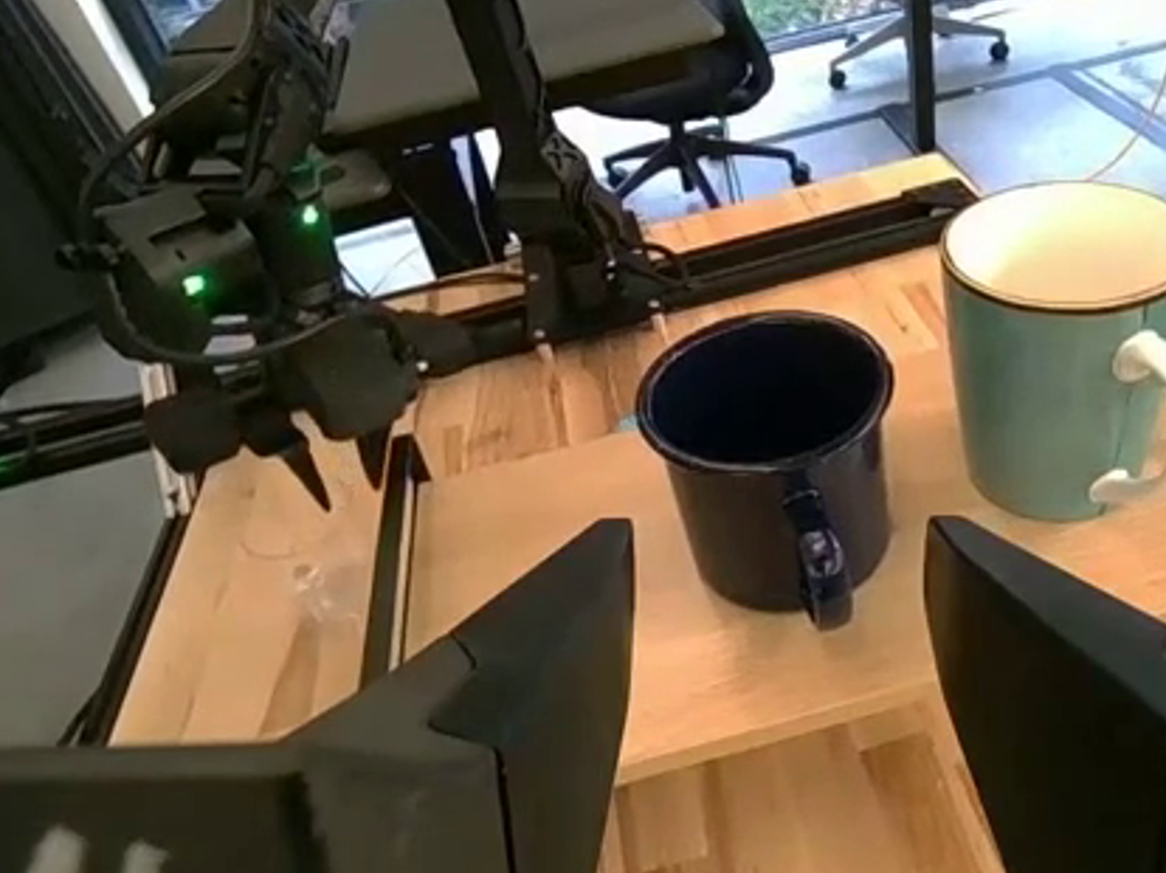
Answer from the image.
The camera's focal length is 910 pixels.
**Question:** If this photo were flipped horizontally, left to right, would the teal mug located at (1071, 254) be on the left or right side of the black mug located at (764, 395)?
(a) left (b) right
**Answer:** (a) left

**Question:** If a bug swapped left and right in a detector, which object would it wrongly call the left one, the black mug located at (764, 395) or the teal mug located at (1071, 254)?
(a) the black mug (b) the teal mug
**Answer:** (b) the teal mug

